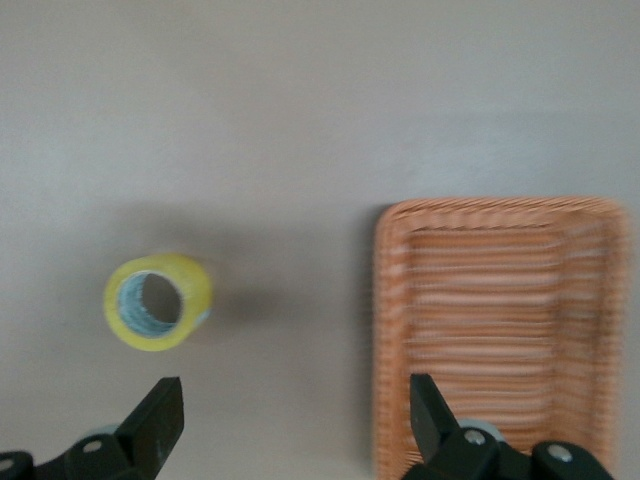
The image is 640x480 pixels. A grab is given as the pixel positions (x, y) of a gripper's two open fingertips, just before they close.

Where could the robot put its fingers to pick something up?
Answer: [[135, 250], [152, 281]]

